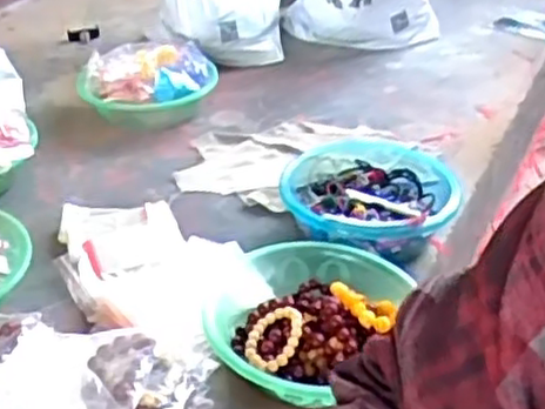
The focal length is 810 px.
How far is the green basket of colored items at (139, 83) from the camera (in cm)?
139.2
